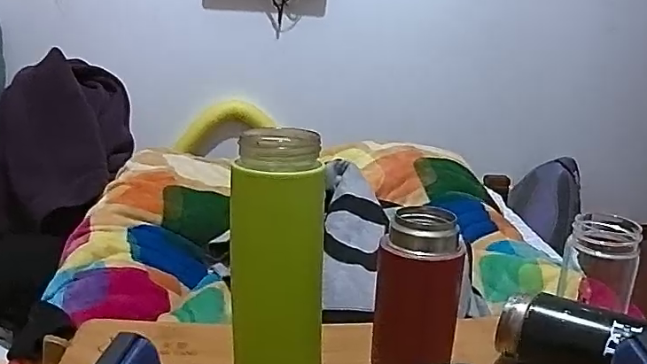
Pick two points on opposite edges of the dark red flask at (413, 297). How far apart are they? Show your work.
Actual size ≈ 6.0 cm
Edge pixels: (375, 295), (460, 301)
Apparent size = √((460 − 375)² + (301 − 295)²) = 85 px
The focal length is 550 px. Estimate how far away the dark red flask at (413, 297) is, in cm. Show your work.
Distance = focal length × actual size ÷ apparent size = 550 × 6.0 ÷ 85 = 38.8 cm
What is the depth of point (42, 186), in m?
0.839
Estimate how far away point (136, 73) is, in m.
1.707
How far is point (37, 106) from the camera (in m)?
0.866
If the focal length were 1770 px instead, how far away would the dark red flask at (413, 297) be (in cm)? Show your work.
Distance = focal length × actual size ÷ apparent size = 1770 × 6.0 ÷ 85 = 124.9 cm
